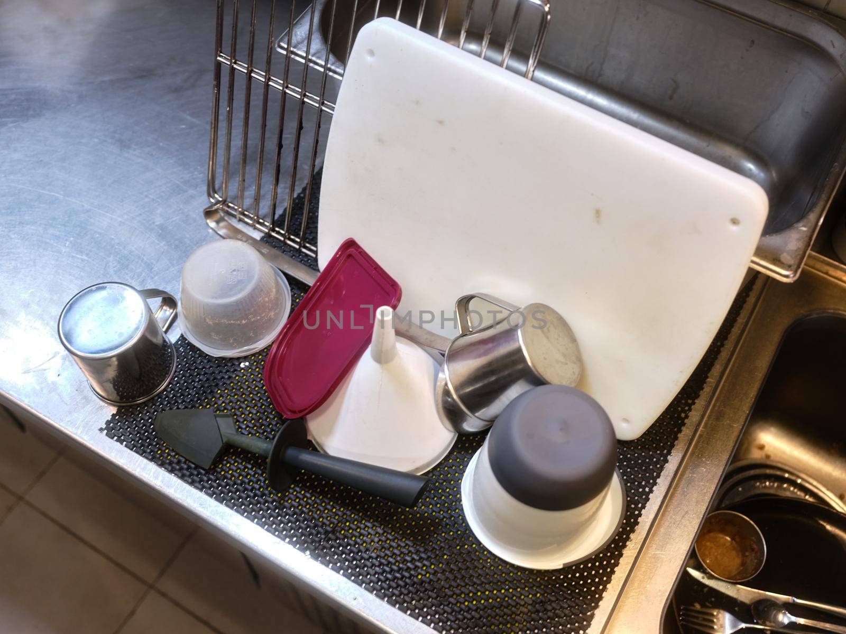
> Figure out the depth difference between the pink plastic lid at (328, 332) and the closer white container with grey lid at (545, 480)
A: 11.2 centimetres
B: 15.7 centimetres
B
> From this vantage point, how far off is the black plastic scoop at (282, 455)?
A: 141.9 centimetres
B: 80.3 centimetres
B
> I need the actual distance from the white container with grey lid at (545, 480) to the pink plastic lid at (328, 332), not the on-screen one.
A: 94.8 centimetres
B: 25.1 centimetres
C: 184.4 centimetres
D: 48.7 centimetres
B
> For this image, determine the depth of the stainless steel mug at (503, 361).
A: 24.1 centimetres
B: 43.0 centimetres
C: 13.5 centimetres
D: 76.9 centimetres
D
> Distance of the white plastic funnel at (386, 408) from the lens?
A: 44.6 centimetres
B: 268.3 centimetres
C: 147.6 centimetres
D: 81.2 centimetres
D
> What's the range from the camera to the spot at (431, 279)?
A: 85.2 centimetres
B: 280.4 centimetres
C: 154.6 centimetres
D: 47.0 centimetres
A
